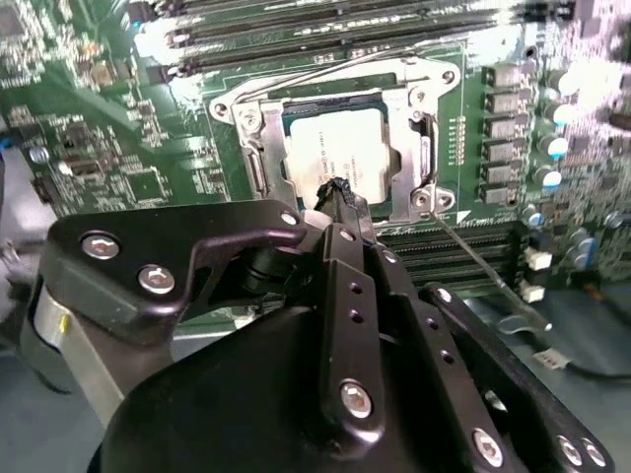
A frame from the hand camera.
Tell me how far it is between the surface at (460, 122) and the cpu seen at (340, 147).

Just about 53 millimetres.

Quick one: the surface at (125, 104) or the surface at (229, 390), which is farther out from the camera?

Farther: the surface at (125, 104)

I'd like the distance from the camera to the cpu seen at (340, 147).

I'd estimate 165 millimetres.

400 millimetres — is the surface at (605, 325) closer than that to the camera? Return a boolean.

true

Which is further off, the surface at (116, 128) or the surface at (355, 350)?

I'd go with the surface at (116, 128).

how far between the surface at (532, 58) and the surface at (125, 104)

It's about 169 millimetres.

How much is the distance from the surface at (355, 350) to the surface at (116, 128)?

Best guess: 152 millimetres.

